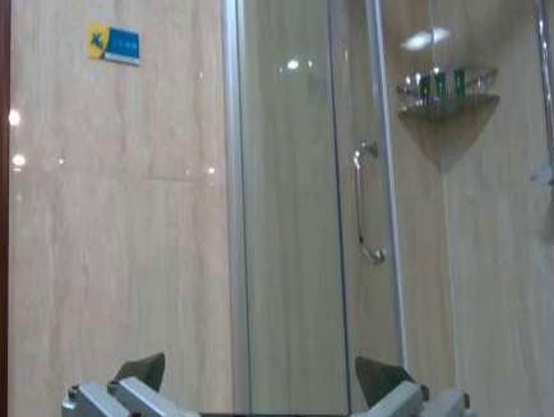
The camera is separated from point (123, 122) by 95.6 cm.
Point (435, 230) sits 147.3 cm from the camera.
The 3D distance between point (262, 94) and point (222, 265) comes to 34.7 cm.
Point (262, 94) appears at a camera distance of 108.8 cm.
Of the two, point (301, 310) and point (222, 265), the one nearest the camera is point (301, 310).
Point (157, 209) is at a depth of 97.2 cm.
